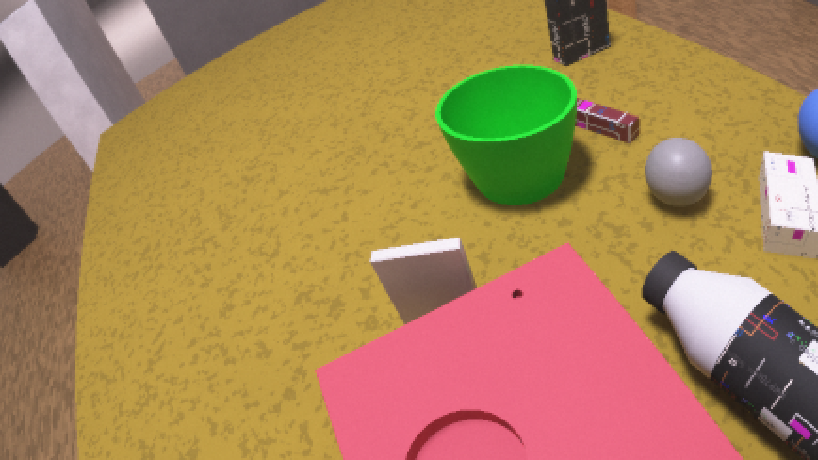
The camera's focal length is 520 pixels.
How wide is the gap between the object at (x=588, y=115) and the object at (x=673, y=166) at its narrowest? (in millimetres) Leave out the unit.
43

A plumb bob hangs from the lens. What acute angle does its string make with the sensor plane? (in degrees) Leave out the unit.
41

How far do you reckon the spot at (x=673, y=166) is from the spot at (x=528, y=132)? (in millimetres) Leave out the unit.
88

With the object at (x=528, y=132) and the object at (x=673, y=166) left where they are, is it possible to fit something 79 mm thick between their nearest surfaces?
No.

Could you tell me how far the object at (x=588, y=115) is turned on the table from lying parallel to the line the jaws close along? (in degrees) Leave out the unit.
41

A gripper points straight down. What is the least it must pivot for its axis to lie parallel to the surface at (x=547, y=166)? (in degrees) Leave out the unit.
14

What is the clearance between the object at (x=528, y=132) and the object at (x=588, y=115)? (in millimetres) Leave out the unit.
31

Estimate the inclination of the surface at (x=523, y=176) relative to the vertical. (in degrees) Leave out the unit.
14

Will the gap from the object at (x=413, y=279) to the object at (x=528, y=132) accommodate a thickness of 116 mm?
No.

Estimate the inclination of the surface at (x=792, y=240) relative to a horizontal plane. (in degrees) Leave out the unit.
90

